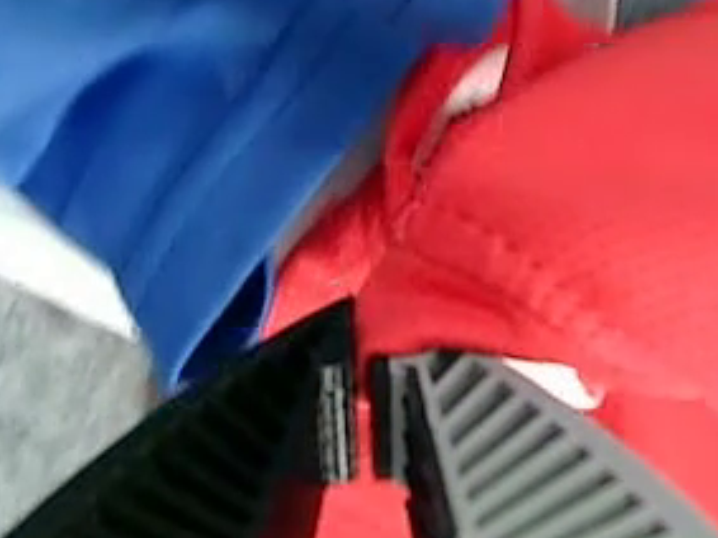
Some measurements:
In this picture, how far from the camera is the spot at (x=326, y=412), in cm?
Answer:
About 12.1 centimeters.
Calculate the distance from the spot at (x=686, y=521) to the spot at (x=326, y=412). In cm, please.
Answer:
4.1 centimeters or so.
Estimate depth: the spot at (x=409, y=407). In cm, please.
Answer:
Looks like 11.8 centimeters.
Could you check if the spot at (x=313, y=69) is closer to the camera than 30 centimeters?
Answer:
yes
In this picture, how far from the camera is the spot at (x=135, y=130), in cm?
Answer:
I'd say 15.9 centimeters.
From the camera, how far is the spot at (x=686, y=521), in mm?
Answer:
93 millimeters, roughly.
